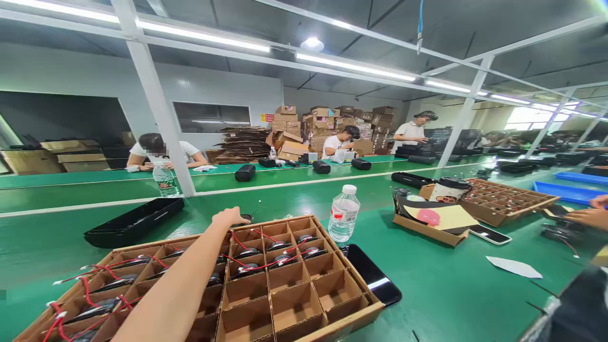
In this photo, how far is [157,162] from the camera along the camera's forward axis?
26.99 inches

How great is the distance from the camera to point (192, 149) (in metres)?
1.485

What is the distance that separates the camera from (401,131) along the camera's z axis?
7.374 feet

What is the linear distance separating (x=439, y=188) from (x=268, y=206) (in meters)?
0.690

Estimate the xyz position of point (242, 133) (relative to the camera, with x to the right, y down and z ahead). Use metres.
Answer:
(-1.447, -1.191, 3.497)

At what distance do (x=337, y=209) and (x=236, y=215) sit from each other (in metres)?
0.290

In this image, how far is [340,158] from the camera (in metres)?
1.531

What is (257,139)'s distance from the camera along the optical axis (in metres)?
3.540

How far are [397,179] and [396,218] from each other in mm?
598

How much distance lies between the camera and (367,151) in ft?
16.823

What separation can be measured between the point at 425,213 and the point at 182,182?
103.2 centimetres

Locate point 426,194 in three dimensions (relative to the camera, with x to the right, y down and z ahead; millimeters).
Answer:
(607, 154, 727)

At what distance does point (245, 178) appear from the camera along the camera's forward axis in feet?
3.139

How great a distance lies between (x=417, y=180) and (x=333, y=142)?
4.202 ft

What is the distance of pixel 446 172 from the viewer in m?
1.579

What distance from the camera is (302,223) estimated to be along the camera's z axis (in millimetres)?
441

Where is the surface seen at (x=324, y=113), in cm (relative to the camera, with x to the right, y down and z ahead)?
(49.6, -182.0, 351.3)
